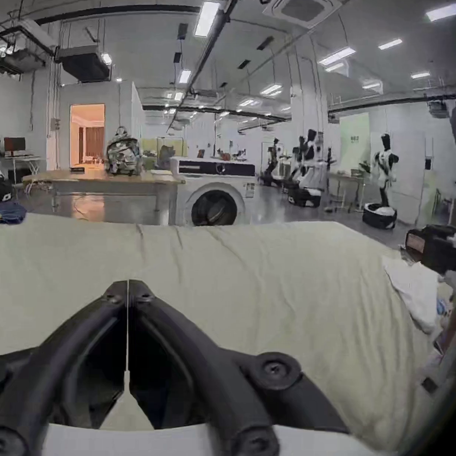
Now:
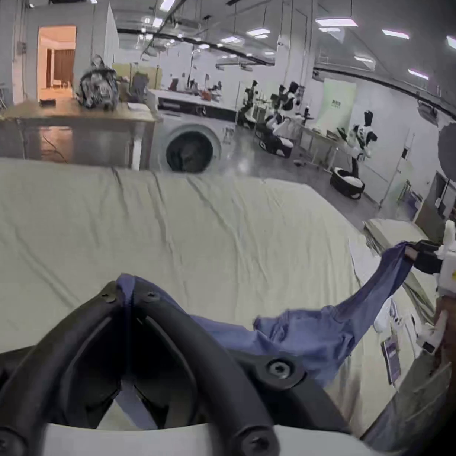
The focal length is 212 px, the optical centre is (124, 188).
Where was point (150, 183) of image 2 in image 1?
[170, 234]
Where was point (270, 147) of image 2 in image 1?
[299, 200]
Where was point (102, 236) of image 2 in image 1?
[119, 277]
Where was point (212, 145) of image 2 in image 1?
[235, 202]
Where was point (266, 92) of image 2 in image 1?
[287, 146]
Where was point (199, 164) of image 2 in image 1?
[225, 222]
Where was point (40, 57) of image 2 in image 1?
[72, 134]
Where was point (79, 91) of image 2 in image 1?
[106, 159]
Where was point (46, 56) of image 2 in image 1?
[78, 134]
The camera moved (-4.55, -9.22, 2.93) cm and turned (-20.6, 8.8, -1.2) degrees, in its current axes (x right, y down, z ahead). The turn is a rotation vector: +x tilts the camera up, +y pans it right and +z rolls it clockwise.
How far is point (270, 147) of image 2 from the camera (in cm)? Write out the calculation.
In image 1: (299, 200)
Lens distortion: too large to triangulate
Depth: about 354.2 cm
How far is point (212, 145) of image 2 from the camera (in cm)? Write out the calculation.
In image 1: (235, 202)
Lens distortion: too large to triangulate
Depth: about 141.1 cm
